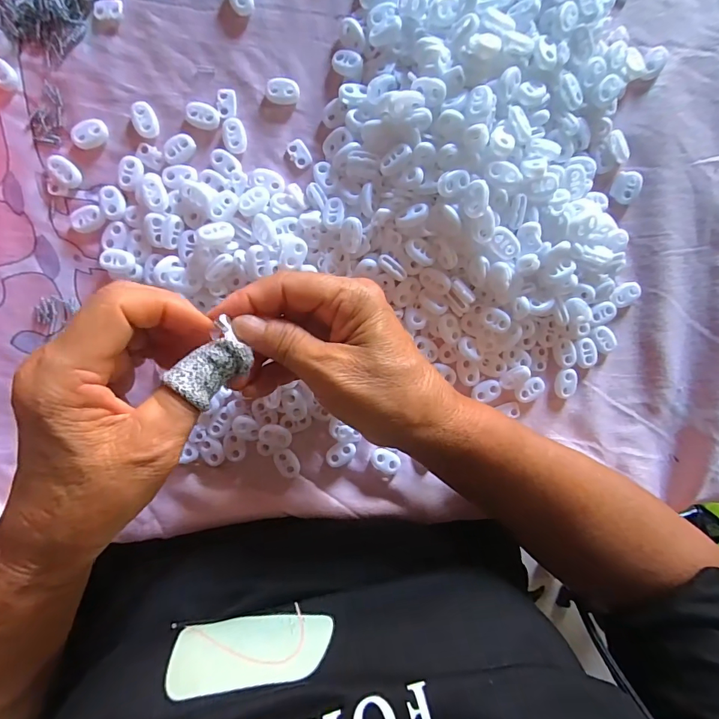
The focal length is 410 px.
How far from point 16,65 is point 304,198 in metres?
0.201

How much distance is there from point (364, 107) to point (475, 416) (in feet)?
0.694

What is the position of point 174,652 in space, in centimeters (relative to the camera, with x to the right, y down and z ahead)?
(-9.1, 14.4, 20.7)

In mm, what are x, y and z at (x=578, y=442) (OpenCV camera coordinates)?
(166, 63, 305)

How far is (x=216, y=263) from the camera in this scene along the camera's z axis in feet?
0.887

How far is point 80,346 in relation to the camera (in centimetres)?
17.3

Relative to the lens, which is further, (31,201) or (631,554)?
(31,201)

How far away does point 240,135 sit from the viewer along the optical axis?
0.277 meters

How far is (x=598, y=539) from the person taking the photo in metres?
0.241

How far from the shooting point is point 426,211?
25.5 centimetres

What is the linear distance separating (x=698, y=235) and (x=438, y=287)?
0.196 meters

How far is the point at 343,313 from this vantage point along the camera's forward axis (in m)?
0.211

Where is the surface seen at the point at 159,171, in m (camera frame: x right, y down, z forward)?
(-0.135, -0.127, 0.281)

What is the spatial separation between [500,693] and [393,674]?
4.8cm

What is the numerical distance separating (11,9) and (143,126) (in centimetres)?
10.4

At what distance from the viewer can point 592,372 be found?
11.83 inches

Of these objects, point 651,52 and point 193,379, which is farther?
point 651,52

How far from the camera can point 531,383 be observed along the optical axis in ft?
0.969

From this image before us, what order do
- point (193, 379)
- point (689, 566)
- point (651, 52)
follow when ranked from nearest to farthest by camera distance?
point (193, 379) → point (689, 566) → point (651, 52)

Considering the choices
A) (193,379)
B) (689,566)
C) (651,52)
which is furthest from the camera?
(651,52)

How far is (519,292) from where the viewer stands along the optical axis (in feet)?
0.899

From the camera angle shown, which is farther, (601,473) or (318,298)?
(601,473)

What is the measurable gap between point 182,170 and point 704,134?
0.365 metres
